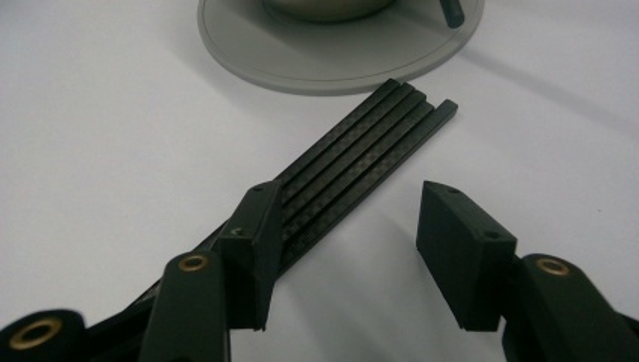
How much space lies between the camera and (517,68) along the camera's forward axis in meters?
0.150

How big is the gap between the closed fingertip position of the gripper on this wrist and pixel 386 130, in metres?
0.039

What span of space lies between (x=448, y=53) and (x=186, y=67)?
0.429ft

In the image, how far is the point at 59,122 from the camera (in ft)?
0.515

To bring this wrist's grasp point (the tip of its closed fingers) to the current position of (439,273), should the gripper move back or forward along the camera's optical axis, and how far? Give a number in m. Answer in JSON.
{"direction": "back", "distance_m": 0.031}

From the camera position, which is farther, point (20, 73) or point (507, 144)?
point (20, 73)

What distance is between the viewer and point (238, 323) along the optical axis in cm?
6.9

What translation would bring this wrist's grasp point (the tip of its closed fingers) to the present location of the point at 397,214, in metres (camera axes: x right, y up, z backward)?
(0.020, -0.004, -0.006)

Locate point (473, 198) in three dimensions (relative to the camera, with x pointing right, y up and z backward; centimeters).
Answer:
(5.7, -0.6, -11.9)

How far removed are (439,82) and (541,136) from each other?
0.157 ft

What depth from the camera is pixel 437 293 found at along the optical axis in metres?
0.104

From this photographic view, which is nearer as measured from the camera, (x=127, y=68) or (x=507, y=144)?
(x=507, y=144)

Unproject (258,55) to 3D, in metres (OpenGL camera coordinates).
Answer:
(-0.030, 0.063, -0.163)

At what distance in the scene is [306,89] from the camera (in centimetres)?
14.9

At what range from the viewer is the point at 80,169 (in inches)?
5.56

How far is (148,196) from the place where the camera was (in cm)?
13.2

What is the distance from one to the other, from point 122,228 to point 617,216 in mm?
179

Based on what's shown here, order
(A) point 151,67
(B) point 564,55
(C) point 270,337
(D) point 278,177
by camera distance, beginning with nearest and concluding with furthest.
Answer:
(C) point 270,337
(D) point 278,177
(B) point 564,55
(A) point 151,67

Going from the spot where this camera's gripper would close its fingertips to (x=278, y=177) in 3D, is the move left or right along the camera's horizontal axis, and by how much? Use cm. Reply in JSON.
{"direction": "left", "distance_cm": 2.4}

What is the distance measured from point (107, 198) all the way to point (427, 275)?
0.127m

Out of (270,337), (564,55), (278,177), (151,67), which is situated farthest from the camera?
(151,67)

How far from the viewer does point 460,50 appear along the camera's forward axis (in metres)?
0.158

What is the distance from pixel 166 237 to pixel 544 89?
168mm

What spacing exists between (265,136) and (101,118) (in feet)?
0.273

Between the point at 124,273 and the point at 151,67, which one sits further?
the point at 151,67

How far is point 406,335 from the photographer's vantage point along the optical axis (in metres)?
0.099

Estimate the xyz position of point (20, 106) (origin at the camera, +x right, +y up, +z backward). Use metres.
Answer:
(-0.152, 0.039, -0.166)
